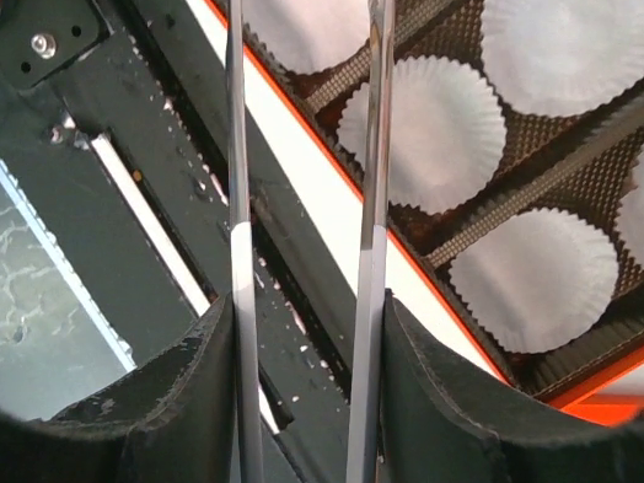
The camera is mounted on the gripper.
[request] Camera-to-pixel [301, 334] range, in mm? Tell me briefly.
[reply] About 353 mm from the camera.
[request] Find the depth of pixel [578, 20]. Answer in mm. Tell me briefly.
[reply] Roughly 283 mm.
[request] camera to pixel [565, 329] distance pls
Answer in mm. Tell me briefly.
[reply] I'd estimate 318 mm.
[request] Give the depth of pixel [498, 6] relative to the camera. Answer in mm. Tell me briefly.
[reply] It's 278 mm away.
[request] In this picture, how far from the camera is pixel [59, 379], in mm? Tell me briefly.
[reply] Close to 375 mm.
